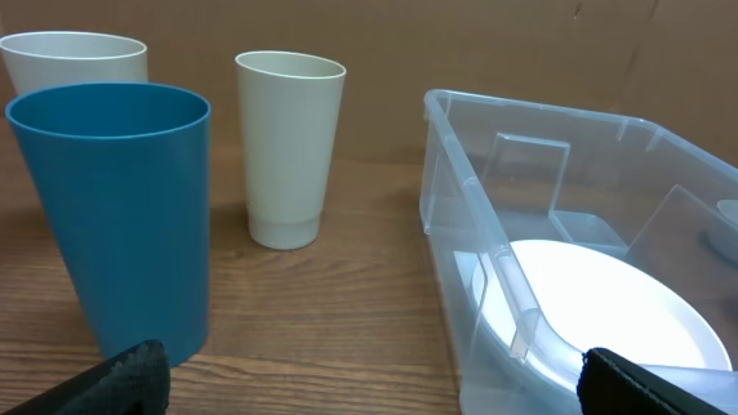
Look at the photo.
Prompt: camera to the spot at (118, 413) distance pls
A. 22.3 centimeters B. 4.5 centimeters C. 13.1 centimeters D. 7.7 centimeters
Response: D

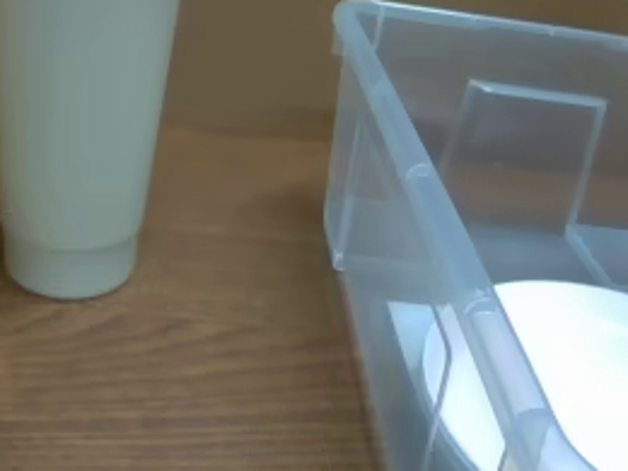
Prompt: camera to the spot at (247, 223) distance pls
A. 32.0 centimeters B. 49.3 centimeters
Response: B

